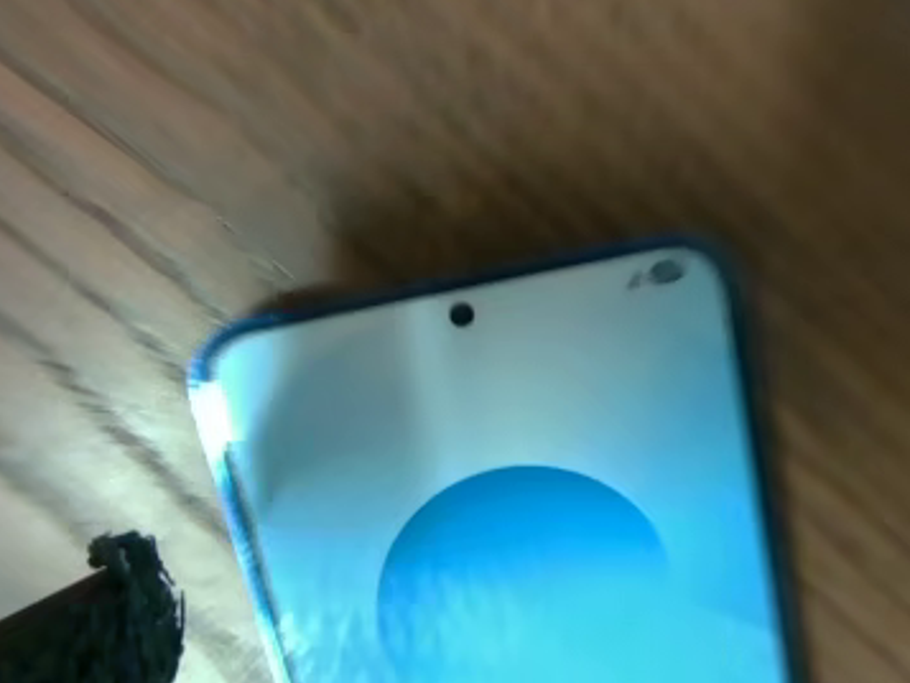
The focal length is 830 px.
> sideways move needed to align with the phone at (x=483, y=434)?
1cm left
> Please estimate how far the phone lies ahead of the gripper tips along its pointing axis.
3cm
